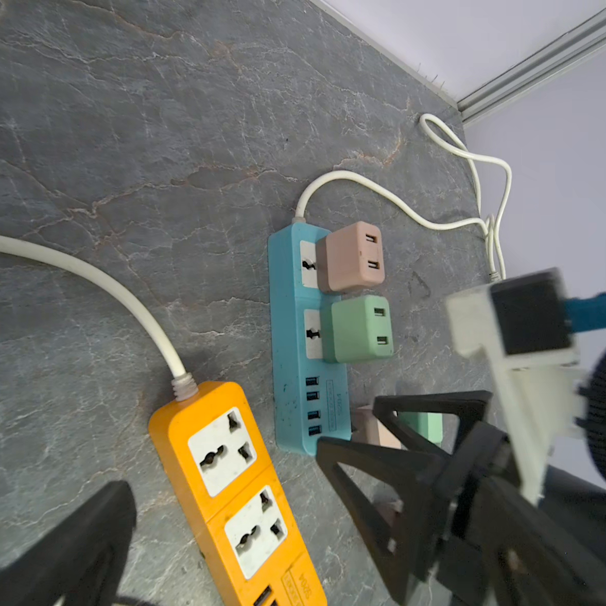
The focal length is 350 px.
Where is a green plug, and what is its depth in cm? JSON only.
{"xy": [355, 320], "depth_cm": 23.6}
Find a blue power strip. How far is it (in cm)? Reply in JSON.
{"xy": [310, 380], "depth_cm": 25.1}
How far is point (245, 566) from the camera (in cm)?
19.4
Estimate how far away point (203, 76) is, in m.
0.27
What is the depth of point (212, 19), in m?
0.28
